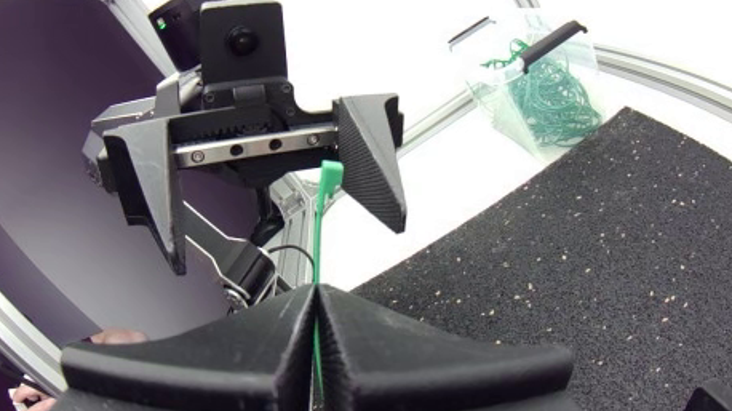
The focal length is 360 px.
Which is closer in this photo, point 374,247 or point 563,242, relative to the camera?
point 563,242

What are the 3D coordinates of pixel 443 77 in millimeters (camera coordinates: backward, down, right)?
(-794, -293, 185)

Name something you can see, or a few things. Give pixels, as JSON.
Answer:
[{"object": "transparent bin", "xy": [536, 87]}]

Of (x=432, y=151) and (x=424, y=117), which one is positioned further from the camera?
(x=424, y=117)

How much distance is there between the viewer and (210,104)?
0.548 feet

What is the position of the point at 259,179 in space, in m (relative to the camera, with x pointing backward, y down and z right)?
(-0.190, -0.014, -0.057)

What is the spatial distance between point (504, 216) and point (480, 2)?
1.790 feet

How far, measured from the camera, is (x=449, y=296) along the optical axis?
16.63 inches

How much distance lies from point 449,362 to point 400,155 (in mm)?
799

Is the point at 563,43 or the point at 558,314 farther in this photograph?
the point at 563,43

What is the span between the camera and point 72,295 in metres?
1.07

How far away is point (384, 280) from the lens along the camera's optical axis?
515mm

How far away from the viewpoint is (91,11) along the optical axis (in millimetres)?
1849

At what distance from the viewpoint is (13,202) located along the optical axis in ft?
3.09

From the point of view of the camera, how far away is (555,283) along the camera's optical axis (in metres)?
0.34

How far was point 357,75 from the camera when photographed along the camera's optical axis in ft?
2.54

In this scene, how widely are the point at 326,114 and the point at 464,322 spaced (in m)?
0.29

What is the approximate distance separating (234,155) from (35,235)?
1500mm
